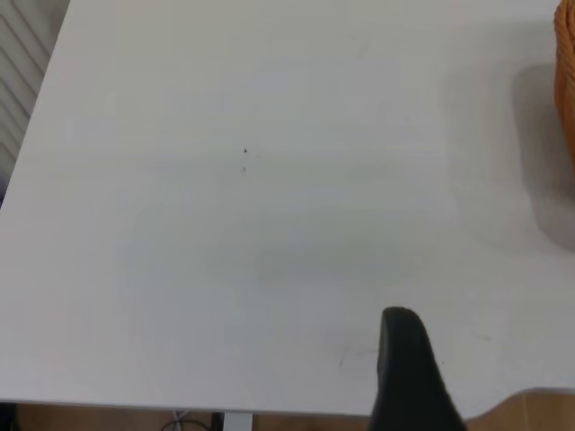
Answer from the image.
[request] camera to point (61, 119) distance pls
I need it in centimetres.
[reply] ~54.2 centimetres
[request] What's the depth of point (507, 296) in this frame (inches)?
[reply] ~17.1 inches
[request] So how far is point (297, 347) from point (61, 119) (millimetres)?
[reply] ~324 millimetres
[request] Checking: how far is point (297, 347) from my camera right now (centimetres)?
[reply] ~42.5 centimetres
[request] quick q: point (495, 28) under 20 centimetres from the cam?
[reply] no
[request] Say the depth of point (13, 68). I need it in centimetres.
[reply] ~80.9 centimetres
